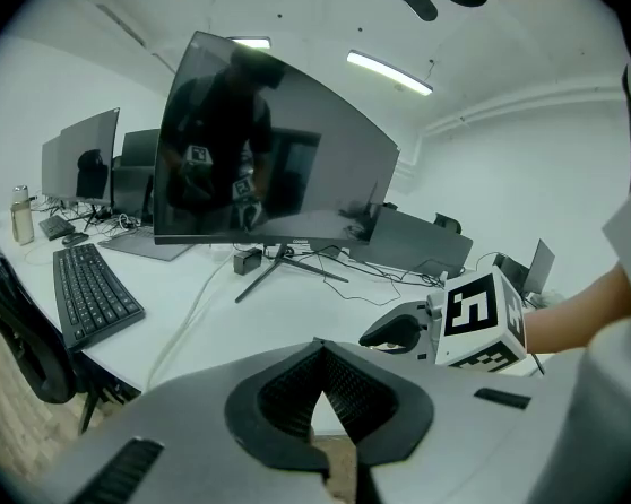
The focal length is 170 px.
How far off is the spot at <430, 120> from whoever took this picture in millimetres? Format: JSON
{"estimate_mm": 2492}
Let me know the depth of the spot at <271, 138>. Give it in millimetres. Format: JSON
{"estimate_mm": 284}
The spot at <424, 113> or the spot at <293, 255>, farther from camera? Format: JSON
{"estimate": "spot at <424, 113>"}
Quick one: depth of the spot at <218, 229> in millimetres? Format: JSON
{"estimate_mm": 303}
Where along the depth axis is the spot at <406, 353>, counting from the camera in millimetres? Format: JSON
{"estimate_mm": 168}
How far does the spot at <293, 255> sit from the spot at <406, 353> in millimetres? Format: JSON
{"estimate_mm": 486}
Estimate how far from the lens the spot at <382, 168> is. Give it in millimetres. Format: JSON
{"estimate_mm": 501}
